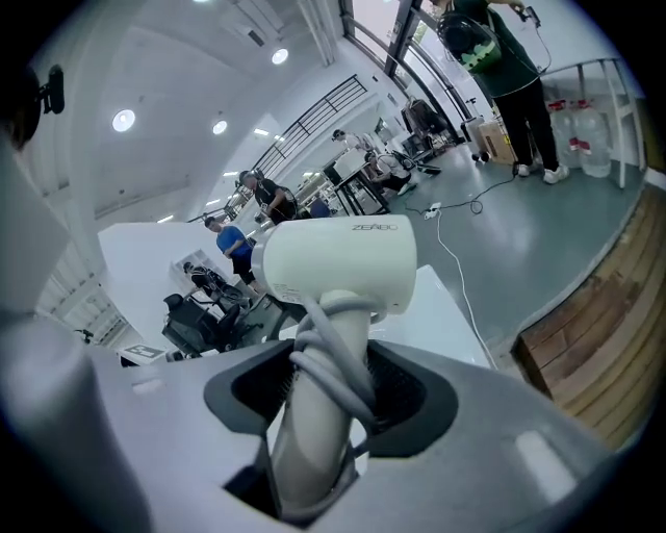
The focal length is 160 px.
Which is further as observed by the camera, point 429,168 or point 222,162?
point 222,162

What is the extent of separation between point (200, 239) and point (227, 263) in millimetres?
922

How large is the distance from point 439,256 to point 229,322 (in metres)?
2.21

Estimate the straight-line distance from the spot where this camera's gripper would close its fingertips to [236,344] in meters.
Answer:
2.41

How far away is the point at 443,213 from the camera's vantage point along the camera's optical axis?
118.3 cm

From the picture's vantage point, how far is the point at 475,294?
577 millimetres

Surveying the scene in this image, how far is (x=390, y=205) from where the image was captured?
223.8cm

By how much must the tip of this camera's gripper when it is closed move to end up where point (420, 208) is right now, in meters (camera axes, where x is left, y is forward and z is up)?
(-1.007, 1.432, 0.626)

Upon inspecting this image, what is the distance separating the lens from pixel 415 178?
8.028 ft

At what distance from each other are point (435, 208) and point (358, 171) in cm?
103.9

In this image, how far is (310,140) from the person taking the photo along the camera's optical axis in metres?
4.38

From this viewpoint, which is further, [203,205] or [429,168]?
[203,205]

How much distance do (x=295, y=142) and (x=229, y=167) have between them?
128.96 inches

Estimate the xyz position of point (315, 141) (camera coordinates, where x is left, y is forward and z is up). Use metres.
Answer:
(0.465, 4.443, 3.961)

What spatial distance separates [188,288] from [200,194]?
570.2cm

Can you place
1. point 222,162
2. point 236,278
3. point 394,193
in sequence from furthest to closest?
point 222,162
point 236,278
point 394,193

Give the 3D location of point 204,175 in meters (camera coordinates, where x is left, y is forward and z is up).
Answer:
(5.165, 4.961, 3.520)

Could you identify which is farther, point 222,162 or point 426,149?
point 222,162

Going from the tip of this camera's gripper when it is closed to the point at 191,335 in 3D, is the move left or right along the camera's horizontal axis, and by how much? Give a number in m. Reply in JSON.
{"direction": "left", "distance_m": 1.733}

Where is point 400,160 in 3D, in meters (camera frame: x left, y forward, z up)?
(-1.092, 2.081, 1.556)

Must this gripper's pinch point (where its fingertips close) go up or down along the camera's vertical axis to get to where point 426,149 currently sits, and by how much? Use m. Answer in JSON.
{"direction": "up", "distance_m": 2.737}

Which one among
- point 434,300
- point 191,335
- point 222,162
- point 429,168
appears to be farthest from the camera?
point 222,162

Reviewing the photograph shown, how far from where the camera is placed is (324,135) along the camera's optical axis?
431.0 cm

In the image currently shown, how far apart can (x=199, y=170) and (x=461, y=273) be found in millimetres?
7873

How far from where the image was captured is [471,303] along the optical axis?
22.10 inches

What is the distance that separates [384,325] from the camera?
0.924 ft

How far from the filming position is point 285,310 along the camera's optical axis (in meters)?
0.33
